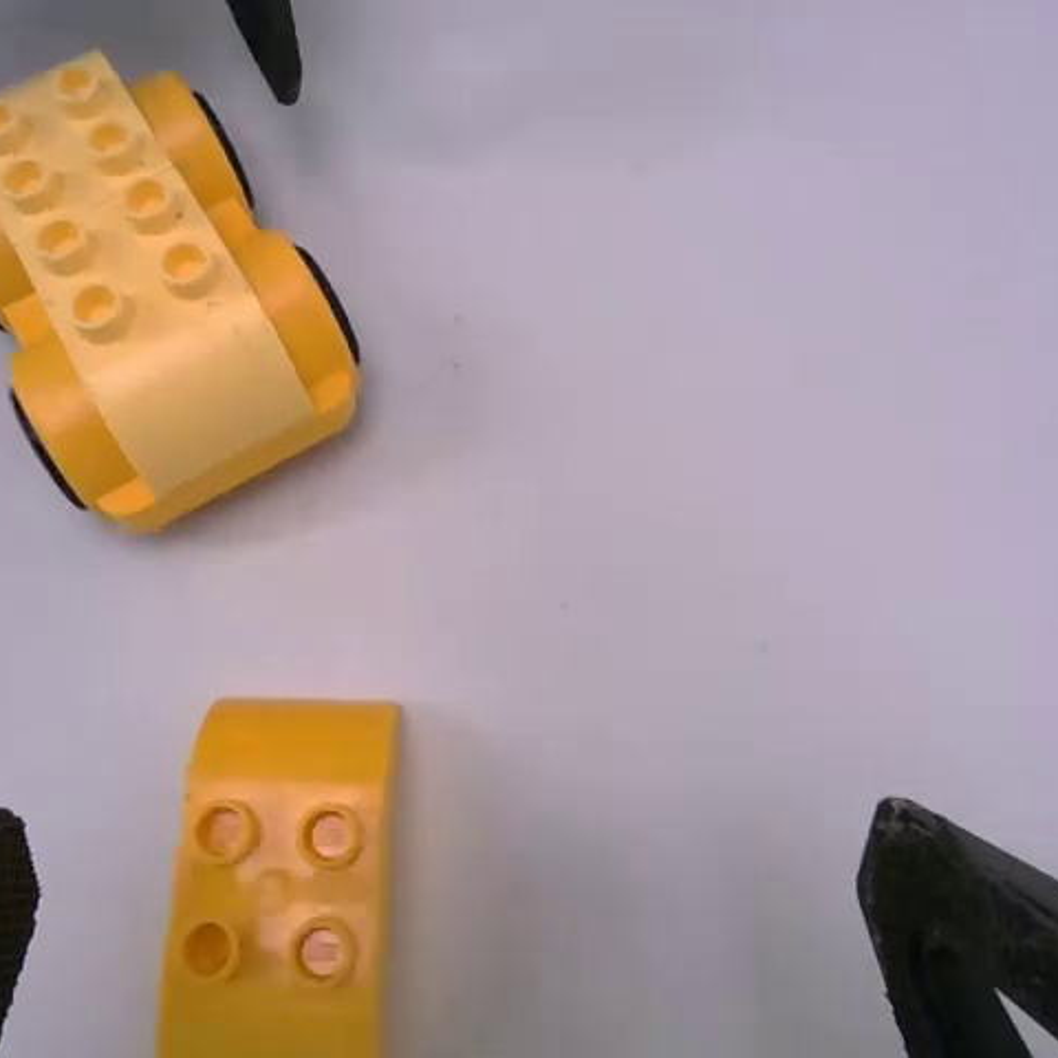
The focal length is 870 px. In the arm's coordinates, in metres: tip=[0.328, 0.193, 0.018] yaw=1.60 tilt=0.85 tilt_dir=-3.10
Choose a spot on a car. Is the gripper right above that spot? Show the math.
Car: pixel (139, 298)
Where the gripper would land: (453, 872)
Offset right in the image: about -0.050 m
Offset up in the image: about 0.090 m
Image right, in the arm's axes = (cos(yaw), sin(yaw)) = (cos(1.60), sin(1.60)) = (-0.029, 1.000)
Image up, in the arm's axes = (-sin(yaw), cos(yaw)) = (-1.000, -0.029)
Move = offset right * image right + offset up * image up = -0.050 * (-0.029, 1.000) + 0.090 * (-1.000, -0.029) = (-0.089, -0.053) m
Target = tip + move = (0.328, 0.193) + (-0.089, -0.053) = (0.239, 0.140) m
Distance to move = sqrt((-0.089)^2 + (-0.053)^2) = 0.104 m
Lined up (within 0.02 m)? 0.104 >= 0.02, so no
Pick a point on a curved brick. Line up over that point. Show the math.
Curved brick: pixel (285, 884)
Where the gripper would land: (453, 872)
Offset right in the image: about -0.024 m
Offset up in the image: about -0.002 m
Image right, in the arm's axes = (cos(yaw), sin(yaw)) = (cos(1.60), sin(1.60)) = (-0.029, 1.000)
Image up, in the arm's axes = (-sin(yaw), cos(yaw)) = (-1.000, -0.029)
Move = offset right * image right + offset up * image up = -0.024 * (-0.029, 1.000) + (-0.002) * (-1.000, -0.029) = (0.003, -0.024) m
Target = tip + move = (0.328, 0.193) + (0.003, -0.024) = (0.331, 0.169) m
Distance to move = sqrt(0.003^2 + (-0.024)^2) = 0.024 m
Lined up to begin with (within 0.02 m)? 0.024 >= 0.02, so no
